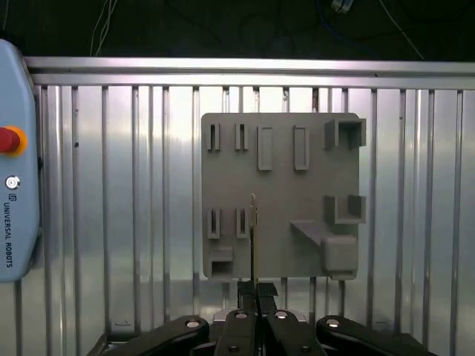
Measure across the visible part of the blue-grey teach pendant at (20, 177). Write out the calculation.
Real size ≈ 27.7 cm
Edge pixels: (20, 54), (20, 279)
Size in pixels = 279 − 54 = 225 px
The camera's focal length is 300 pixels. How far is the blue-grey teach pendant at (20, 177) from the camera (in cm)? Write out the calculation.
Depth = focal length × real size ÷ size in pixels = 300 × 27.7 ÷ 225 = 36.9 cm
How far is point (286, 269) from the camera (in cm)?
39.2
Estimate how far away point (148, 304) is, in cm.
39.4
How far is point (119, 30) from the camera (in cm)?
118.5
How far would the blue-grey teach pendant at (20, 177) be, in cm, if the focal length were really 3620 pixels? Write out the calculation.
Depth = focal length × real size ÷ size in pixels = 3620 × 27.7 ÷ 225 = 445.7 cm
